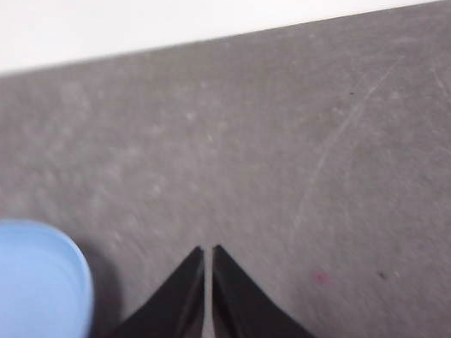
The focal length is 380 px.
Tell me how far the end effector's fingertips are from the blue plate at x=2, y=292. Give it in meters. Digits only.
0.224

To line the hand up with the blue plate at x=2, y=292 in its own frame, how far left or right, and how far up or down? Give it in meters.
0.147 to the left and 0.114 down

